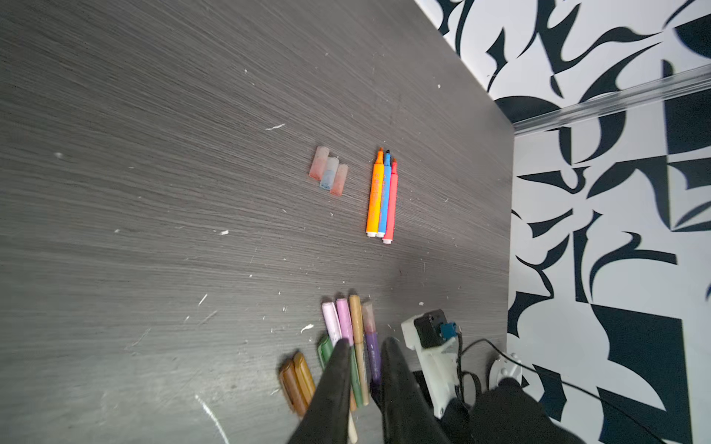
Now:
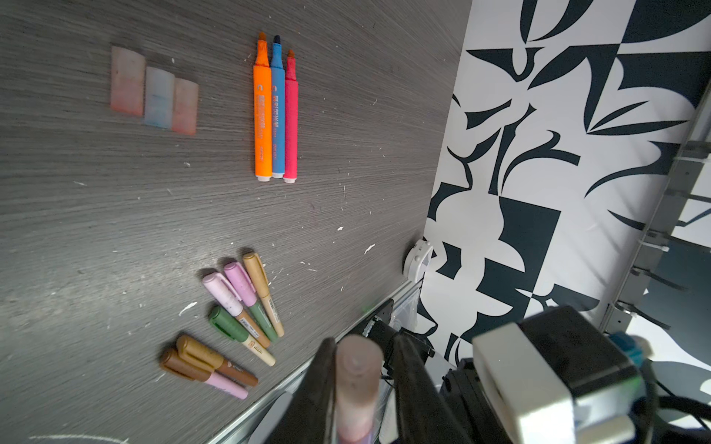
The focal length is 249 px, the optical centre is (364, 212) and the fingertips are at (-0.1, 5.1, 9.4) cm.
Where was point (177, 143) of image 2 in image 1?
[329, 200]
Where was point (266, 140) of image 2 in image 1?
[376, 207]
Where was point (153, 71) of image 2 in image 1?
[331, 158]
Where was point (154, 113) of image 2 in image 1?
[326, 178]
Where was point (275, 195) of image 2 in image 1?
[375, 252]
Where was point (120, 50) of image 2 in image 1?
[321, 147]
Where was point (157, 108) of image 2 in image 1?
[329, 176]
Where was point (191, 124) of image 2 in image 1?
[340, 189]
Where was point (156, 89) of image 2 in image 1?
[330, 167]
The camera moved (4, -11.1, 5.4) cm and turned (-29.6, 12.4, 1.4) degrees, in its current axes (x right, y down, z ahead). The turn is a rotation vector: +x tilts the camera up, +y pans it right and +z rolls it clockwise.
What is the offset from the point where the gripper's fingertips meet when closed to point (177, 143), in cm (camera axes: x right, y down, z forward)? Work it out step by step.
Same point in image 1: (329, 200)
Lens distortion: small
Corrected for the turn = (329, 200) rotated by (29.6, -12.4, -1.4) degrees = (255, 50)
Shift in y = 50 − 143 = -93 px
Pixels from centre = 50 − 212 = -162 px
Depth = (focal length × move down − pixels from centre × move ahead) ÷ shift = (249 × (-11.1) − (-162) × 5.4) ÷ (-93) = (-2763.9 − (-874.8)) ÷ (-93) = -1889.1 ÷ (-93) = 20.3 cm
Right of the camera ≈ -15.4 cm
Down from the camera ≈ -5.3 cm
Offset = (right, down, depth) − fingertips = (-15.4, -5.3, 20.3) − (-0.1, 5.1, 9.4) = (-15.3, -10.4, 10.9) cm
Would the fingertips close on that exact spot? no
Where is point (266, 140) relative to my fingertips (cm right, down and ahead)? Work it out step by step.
Same point in image 1: (376, 207)
Lens distortion: small
Corrected for the turn = (376, 207) rotated by (29.6, -12.4, -1.4) degrees = (316, 62)
Shift in y = 62 − 140 = -78 px
Pixels from centre = 62 − 212 = -150 px
Depth = (focal length × move down − pixels from centre × move ahead) ÷ shift = (249 × (-11.1) − (-150) × 5.4) ÷ (-78) = (-2763.9 − (-810)) ÷ (-78) = -1953.9 ÷ (-78) = 25.1 cm
Right of the camera ≈ -9.9 cm
Down from the camera ≈ -6.8 cm
Offset = (right, down, depth) − fingertips = (-9.9, -6.8, 25.1) − (-0.1, 5.1, 9.4) = (-9.8, -11.9, 15.7) cm
Would the fingertips close on that exact spot? no
